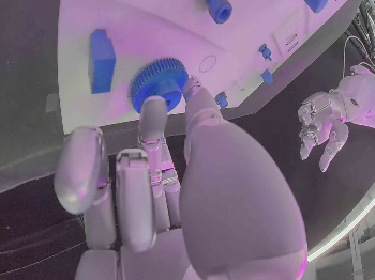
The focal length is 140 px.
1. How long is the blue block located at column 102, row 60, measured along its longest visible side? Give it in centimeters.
About 3.0cm
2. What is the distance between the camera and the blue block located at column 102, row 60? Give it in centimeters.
About 5.7cm
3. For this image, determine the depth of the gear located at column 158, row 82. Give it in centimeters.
About 11.8cm
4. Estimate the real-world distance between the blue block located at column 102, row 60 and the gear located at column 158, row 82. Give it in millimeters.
About 63mm
